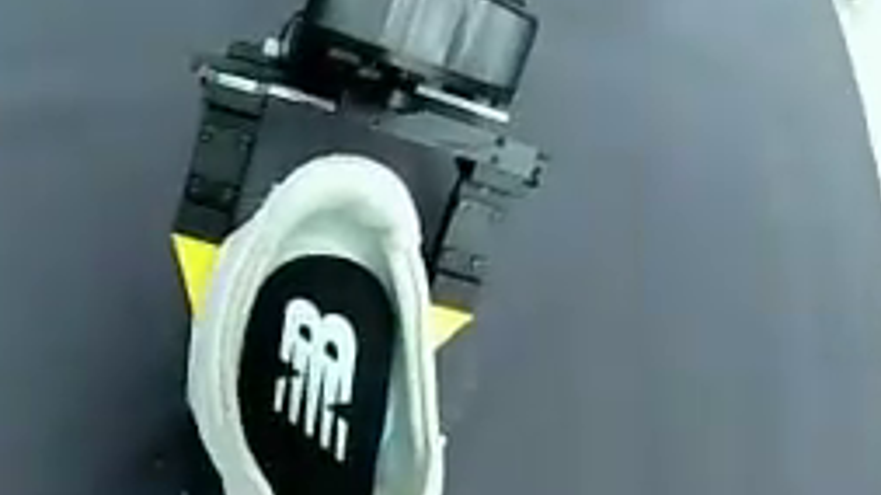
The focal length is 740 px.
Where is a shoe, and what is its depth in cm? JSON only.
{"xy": [315, 486], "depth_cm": 27.5}
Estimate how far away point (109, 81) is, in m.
0.326
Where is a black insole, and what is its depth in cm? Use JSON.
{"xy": [322, 322], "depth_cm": 28.8}
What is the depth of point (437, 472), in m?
0.246
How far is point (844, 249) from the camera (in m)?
0.437
